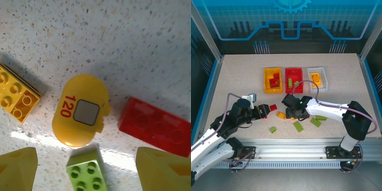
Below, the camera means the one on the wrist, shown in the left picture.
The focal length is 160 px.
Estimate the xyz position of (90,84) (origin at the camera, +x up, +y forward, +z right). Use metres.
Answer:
(0.009, 0.126, -0.004)

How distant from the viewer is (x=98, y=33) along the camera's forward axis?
153mm

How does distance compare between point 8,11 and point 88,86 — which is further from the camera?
point 8,11

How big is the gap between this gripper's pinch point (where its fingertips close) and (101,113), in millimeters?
43

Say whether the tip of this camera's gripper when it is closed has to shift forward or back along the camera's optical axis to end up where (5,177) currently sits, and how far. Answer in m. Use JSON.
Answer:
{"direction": "back", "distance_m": 0.036}

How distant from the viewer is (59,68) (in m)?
0.158

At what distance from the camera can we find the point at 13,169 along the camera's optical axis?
0.063 m

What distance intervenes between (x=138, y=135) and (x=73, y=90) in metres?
0.069

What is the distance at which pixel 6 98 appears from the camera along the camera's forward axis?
141 mm

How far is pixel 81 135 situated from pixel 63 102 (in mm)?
31

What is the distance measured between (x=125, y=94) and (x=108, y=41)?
0.180ft

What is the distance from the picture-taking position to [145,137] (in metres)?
0.139

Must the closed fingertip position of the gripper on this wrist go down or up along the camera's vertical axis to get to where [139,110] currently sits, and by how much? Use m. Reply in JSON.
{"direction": "up", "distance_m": 0.023}

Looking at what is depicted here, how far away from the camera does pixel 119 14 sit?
15.1cm

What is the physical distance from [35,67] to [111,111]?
3.58 inches

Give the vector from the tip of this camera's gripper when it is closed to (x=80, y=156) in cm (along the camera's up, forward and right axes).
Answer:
(-2.8, 6.7, -1.1)

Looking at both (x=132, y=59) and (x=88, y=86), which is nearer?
(x=88, y=86)

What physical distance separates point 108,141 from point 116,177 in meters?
0.040

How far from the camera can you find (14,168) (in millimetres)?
63

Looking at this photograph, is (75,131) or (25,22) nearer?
(75,131)

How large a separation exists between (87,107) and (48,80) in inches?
2.29

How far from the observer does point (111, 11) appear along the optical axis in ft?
0.495

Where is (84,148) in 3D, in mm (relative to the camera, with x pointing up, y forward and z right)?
(-56, 164, -12)

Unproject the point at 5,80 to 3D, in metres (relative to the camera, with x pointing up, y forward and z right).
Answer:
(0.014, 0.139, -0.083)

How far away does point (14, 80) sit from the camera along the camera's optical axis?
0.462 feet
